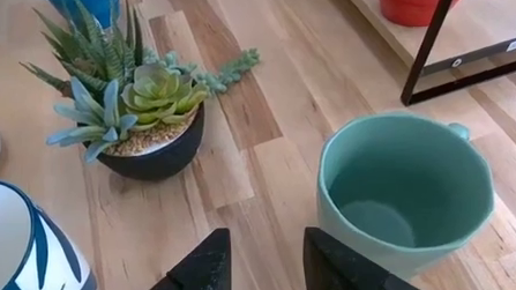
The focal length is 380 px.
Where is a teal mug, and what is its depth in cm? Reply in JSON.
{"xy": [404, 191], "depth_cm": 26.1}
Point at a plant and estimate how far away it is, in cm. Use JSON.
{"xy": [136, 104], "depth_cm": 27.2}
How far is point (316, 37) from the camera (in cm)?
40.7
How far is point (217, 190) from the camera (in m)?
0.318
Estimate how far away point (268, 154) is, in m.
0.332
